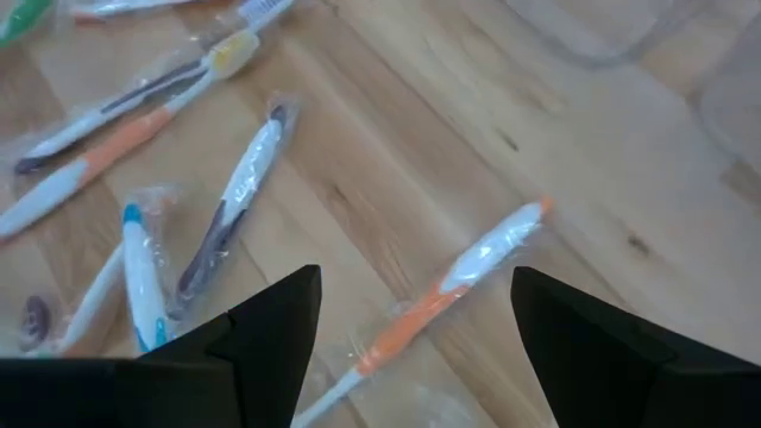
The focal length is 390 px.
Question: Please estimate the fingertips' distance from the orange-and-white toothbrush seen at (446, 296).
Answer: ~7.1cm

